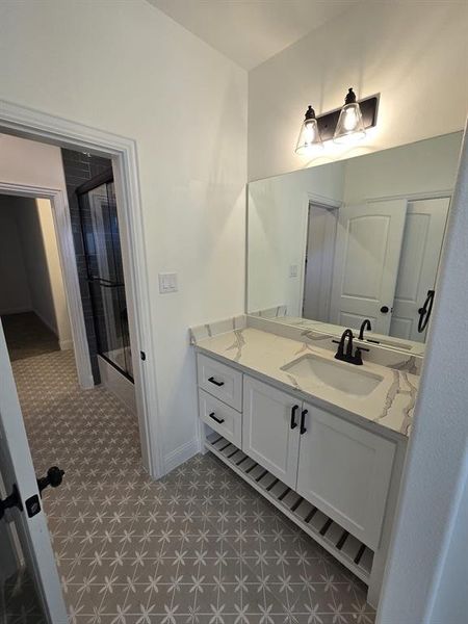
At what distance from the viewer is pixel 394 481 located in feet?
3.28

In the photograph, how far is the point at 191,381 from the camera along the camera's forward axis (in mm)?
1896

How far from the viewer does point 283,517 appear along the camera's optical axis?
5.13 feet

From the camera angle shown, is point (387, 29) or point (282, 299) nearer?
point (387, 29)

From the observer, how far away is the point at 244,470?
1.73m

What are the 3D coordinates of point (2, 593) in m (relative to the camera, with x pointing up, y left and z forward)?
(-1.01, 0.83, 0.99)

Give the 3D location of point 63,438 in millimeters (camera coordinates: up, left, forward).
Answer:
(-1011, 1361, 2193)

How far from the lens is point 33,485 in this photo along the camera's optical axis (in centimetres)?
66

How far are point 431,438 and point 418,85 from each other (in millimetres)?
1404

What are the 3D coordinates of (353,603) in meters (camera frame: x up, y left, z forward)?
(-1.26, -0.52, 1.19)

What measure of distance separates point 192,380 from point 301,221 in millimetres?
1314

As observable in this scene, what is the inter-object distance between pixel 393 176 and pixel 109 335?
8.94 ft

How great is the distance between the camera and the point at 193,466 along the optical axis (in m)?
1.92

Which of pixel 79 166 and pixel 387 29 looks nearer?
pixel 387 29

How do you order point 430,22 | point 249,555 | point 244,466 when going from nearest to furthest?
point 430,22
point 249,555
point 244,466

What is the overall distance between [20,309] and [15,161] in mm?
5161

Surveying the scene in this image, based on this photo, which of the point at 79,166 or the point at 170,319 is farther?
the point at 79,166

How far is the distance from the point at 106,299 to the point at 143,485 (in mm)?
1751

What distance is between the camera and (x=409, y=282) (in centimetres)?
144

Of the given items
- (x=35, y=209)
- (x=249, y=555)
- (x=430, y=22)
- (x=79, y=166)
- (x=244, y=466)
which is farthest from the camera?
(x=35, y=209)

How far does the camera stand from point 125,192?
1.40 m

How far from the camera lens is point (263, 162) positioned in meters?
1.80

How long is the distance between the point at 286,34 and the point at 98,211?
1965mm
